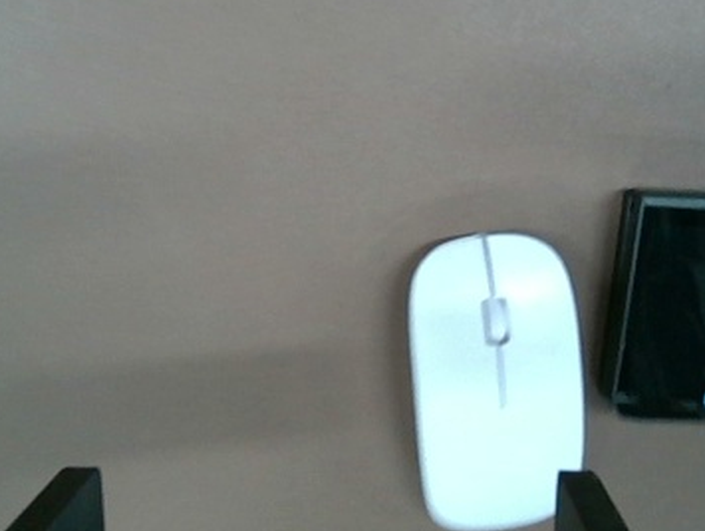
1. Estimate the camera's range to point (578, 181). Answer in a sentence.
Point (578, 181) sits about 26.9 centimetres away.
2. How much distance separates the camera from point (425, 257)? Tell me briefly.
27.0 centimetres, roughly.
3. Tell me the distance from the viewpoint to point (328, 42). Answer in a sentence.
The camera is 25.2 centimetres from point (328, 42).
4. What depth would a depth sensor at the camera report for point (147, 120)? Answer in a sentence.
It's 25.6 centimetres away.
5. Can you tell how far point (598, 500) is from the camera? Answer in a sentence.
The camera is 13.7 centimetres from point (598, 500).
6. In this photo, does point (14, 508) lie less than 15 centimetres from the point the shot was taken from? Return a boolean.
False
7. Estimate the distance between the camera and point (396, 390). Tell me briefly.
About 28.6 centimetres.
